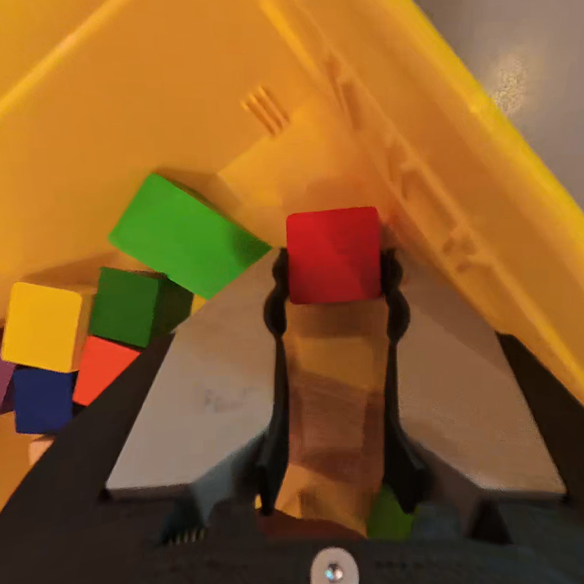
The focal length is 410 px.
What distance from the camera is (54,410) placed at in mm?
166

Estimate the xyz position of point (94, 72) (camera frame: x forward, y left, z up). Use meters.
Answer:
(0.109, 0.048, 0.055)

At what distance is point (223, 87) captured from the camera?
0.438 ft

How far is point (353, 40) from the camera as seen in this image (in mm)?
70

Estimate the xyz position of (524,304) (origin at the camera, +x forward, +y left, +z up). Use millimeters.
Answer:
(72, -45, -2)

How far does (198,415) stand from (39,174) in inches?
3.75

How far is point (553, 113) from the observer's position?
137 mm

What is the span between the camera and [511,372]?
0.079 m

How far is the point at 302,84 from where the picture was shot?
14.9cm

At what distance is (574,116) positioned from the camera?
13.5 centimetres

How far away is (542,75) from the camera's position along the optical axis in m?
0.138

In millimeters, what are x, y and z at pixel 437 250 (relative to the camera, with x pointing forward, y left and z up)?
(103, -39, 11)

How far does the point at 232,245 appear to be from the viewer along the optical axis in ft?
0.509
